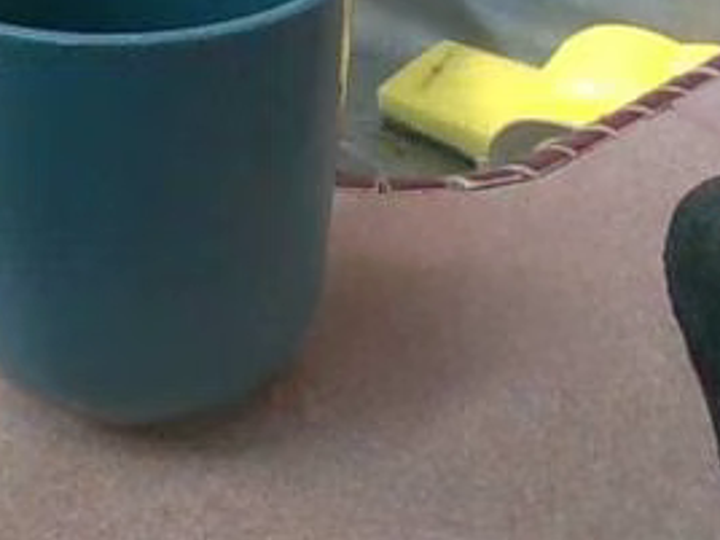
depth from camera for point (401, 116) 610 mm
Judging by depth only, is point (103, 92) nearer to the viewer than point (672, 519)? Return a boolean. true
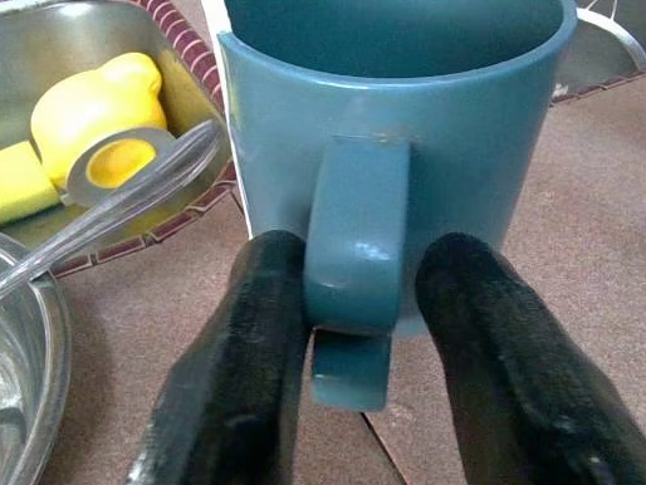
depth from camera for point (611, 200) 208 mm
Judging by depth only, is point (508, 16) nearer to the viewer than point (262, 319)? Return a boolean. false
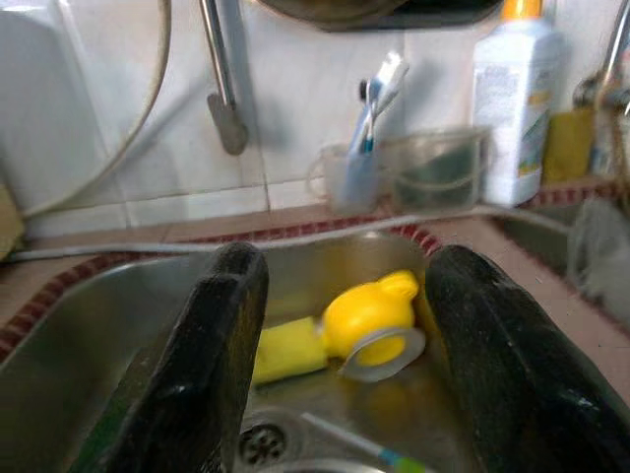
depth from camera for point (83, 256) 471 mm
Judging by depth only, is point (106, 207) nearer to the viewer than point (412, 254)? Return a boolean. false
